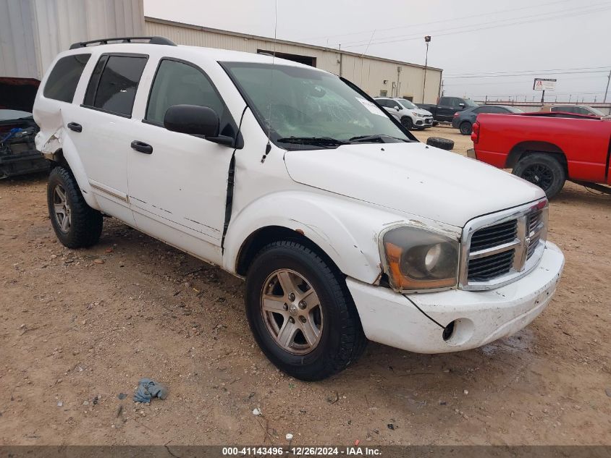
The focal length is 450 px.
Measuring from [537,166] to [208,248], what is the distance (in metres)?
6.18

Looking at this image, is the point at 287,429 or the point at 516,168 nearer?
the point at 287,429

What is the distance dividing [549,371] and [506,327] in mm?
869

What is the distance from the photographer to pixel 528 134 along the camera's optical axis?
281 inches

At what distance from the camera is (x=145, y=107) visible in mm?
3366

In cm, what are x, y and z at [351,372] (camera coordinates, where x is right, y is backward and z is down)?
(28, -274, 88)

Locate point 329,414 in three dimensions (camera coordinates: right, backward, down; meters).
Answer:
(0.12, -2.39, 0.99)

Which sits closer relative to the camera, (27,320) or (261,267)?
(261,267)

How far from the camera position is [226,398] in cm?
248

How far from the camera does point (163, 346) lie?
2948mm

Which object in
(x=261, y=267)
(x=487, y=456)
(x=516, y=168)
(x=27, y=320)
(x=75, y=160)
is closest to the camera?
(x=487, y=456)

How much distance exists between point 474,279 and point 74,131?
3.56 m

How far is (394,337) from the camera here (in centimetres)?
218

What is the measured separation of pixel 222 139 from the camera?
272 centimetres

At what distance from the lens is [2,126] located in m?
6.93

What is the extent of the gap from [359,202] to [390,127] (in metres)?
1.48

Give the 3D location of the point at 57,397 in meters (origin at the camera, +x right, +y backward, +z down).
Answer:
(-1.34, -2.44, 0.91)

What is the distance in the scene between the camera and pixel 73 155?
13.2ft

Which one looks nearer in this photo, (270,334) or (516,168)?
(270,334)

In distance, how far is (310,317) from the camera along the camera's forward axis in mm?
2523

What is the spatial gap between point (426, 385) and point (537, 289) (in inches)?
33.0

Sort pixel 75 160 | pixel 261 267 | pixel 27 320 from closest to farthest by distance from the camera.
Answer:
pixel 261 267 < pixel 27 320 < pixel 75 160

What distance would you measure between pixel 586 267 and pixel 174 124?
4.21 m
